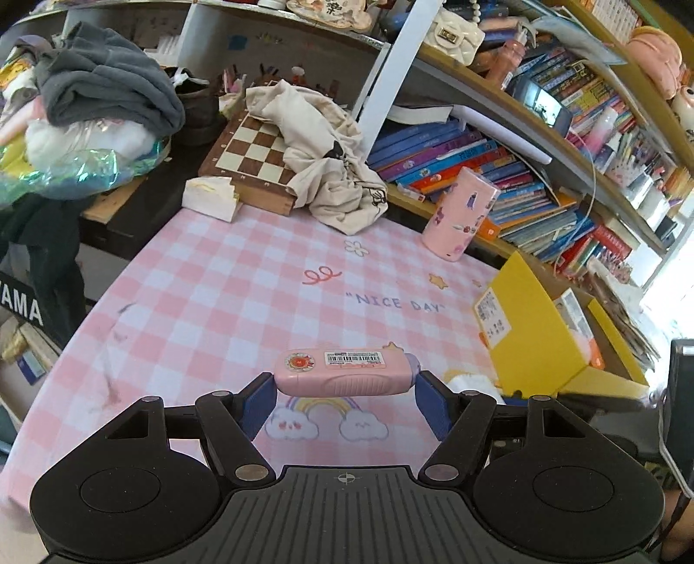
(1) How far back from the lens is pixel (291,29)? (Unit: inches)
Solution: 22.9
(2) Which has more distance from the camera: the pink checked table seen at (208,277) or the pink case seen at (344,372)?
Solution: pink checked table
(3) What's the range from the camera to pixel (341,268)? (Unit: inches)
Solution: 16.3
